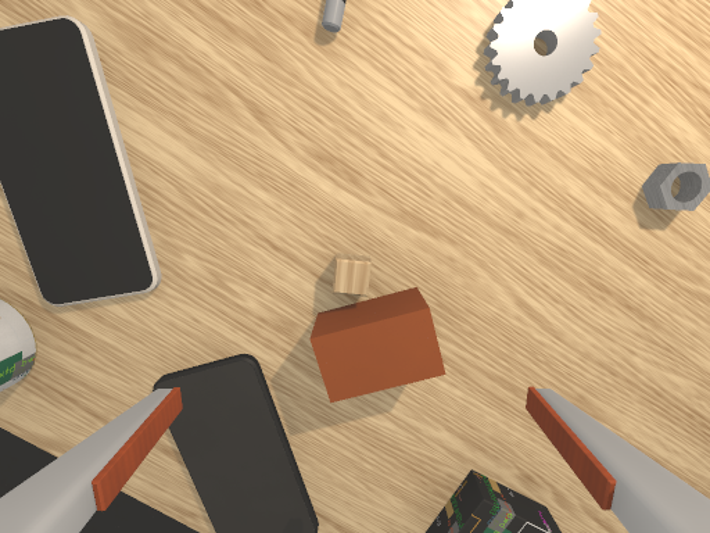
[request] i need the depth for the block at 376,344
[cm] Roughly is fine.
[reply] The block at 376,344 sits about 19 centimetres away.
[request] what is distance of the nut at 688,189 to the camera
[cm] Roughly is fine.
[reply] It's 21 centimetres away.
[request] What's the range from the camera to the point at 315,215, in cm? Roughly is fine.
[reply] Around 22 centimetres.
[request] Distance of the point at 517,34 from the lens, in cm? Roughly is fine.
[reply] The point at 517,34 sits about 19 centimetres away.
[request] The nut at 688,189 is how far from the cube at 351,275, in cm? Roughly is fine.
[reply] That's roughly 20 centimetres.
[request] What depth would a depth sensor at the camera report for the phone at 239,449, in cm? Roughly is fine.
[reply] The phone at 239,449 sits about 24 centimetres away.
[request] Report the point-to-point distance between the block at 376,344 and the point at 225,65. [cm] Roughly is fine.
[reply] Straight line: 18 centimetres.
